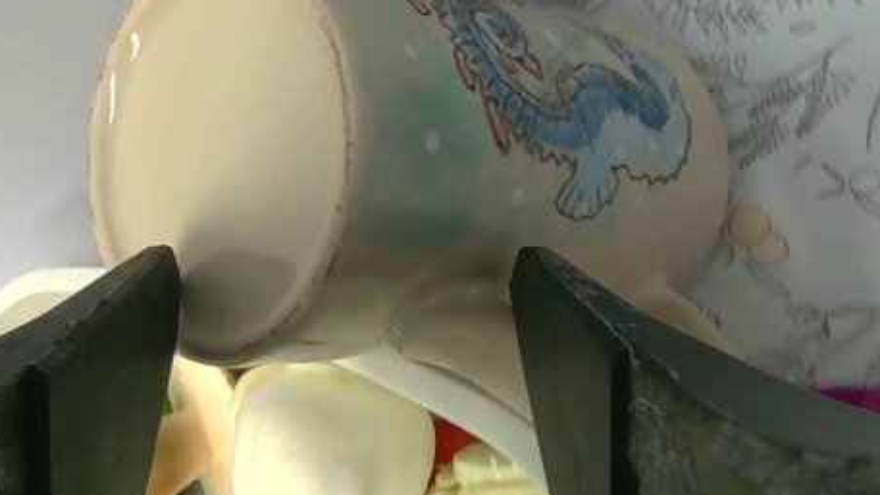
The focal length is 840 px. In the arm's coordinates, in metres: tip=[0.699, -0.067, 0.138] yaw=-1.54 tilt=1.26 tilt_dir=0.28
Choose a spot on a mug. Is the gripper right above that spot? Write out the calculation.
Mug: pixel (374, 124)
Where the gripper would land: (346, 265)
Error right in the image ≈ 0.023 m
Error up in the image ≈ 0.015 m
Image right, in the arm's axes = (cos(yaw), sin(yaw)) = (cos(-1.54), sin(-1.54)) = (0.031, -1.000)
Image up, in the arm's axes = (-sin(yaw), cos(yaw)) = (1.000, 0.031)
Move = error right × image right + error up × image up = 0.023 × (0.031, -1.000) + 0.015 × (1.000, 0.031) = (0.016, -0.023) m
New position = tip + move = (0.699, -0.067) + (0.016, -0.023) = (0.715, -0.090) m
Length of the move = √(0.016² + (-0.023)²) = 0.028 m
Lined up (within 0.02 m)? 0.028 ≥ 0.02, so no
